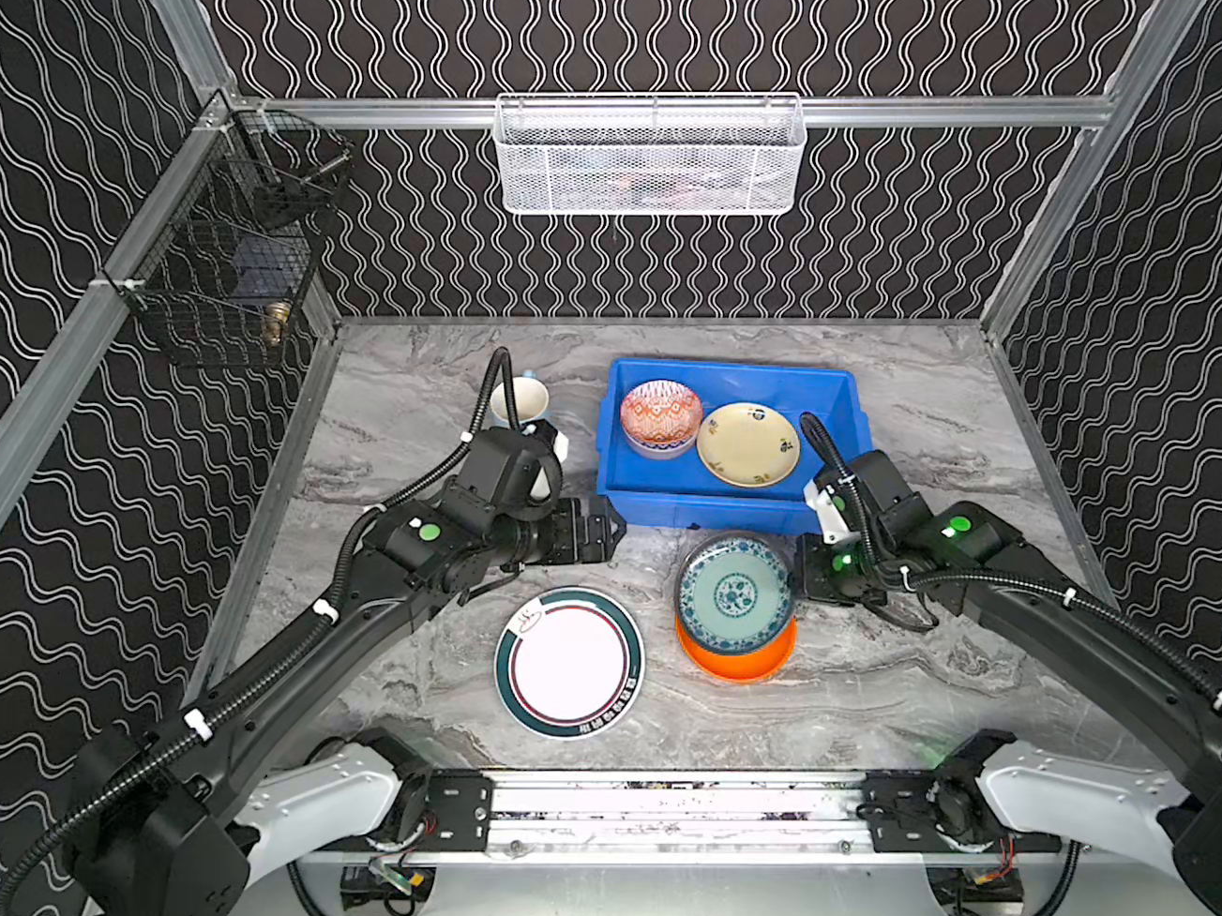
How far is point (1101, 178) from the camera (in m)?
0.999
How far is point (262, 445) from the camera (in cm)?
106.4
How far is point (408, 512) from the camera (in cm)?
55.9
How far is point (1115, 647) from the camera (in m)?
0.471
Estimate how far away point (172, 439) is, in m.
0.852
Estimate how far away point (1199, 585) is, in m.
0.814
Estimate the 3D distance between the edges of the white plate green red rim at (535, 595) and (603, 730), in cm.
18.0
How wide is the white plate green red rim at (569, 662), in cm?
17.9
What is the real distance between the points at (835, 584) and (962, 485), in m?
0.434
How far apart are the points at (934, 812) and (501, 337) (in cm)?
89.7
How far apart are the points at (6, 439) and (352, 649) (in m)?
0.382
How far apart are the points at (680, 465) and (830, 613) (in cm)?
27.8
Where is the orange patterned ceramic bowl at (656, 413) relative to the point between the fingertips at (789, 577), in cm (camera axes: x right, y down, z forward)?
-14.2, -18.3, 23.5
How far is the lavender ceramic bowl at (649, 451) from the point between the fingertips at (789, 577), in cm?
26.4
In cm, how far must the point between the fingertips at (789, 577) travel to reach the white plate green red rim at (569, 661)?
28.4
